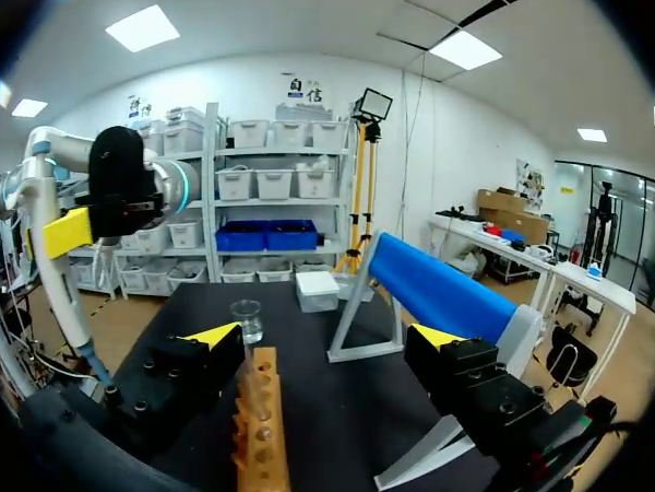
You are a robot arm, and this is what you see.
How far off is the spot at pixel (354,150) from whoever took this picture (centimeters)? Round it. Don't use digits.
Answer:
one hundred seventy-five centimetres
Could you check which is nearer to the camera, the spot at pixel (407,418) or the spot at pixel (430,288)?
Answer:
the spot at pixel (430,288)
Find which of the spot at pixel (297,206) and the spot at pixel (225,307) lies farther from the camera.
Answer:
the spot at pixel (297,206)
Measure the straight-line distance from the spot at pixel (354,150) to the spot at pixel (407,418). Measure in centimeters. Round it. Don't use digits.
Answer:
one hundred eighty-one centimetres
Estimate how far from the lens the spot at pixel (354,50) is. Measure in centimeters. Round it. Don't use digits.
Answer:
one hundred eighty-three centimetres
